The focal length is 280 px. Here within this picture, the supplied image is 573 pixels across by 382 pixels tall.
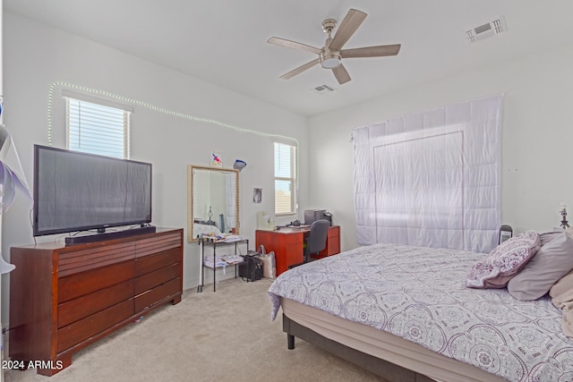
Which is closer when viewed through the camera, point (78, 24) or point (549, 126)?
point (78, 24)

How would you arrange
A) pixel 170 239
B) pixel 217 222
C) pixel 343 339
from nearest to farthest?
1. pixel 343 339
2. pixel 170 239
3. pixel 217 222

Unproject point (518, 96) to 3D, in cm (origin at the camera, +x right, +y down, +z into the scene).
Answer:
(277, -113, 335)

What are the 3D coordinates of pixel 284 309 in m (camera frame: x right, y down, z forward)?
(-0.02, 0.91, 2.16)

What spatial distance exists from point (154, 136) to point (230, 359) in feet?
8.53

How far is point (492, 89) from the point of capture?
3.52 metres

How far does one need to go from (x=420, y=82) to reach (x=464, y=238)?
2.23 m

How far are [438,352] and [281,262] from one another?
2.92m

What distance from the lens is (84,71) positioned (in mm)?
2854

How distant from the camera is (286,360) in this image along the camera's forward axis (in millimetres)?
2029

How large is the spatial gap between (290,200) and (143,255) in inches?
117

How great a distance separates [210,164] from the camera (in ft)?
13.0

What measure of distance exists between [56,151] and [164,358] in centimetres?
178

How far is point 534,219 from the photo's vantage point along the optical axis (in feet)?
10.7

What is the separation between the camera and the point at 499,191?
3.43m

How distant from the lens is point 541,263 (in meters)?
1.58

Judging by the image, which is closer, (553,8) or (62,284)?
(62,284)

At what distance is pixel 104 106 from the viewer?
2990mm

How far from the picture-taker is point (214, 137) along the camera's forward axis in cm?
403

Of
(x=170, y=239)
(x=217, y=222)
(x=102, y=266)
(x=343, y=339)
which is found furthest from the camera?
(x=217, y=222)

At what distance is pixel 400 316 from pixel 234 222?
3040 mm

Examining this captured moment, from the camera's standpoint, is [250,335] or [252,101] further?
[252,101]

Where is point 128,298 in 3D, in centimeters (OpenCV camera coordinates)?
(-140, 95, 250)
